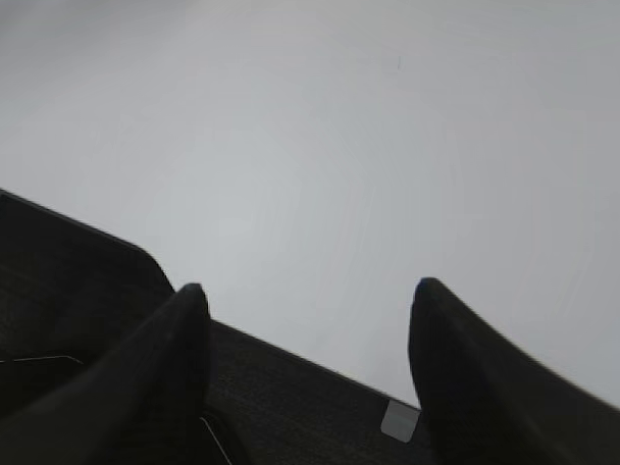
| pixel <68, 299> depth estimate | 103 centimeters |
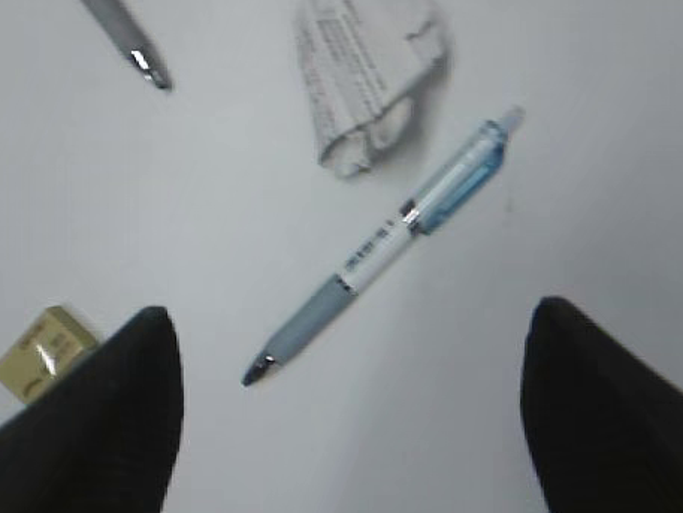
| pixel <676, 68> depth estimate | 26 centimeters |
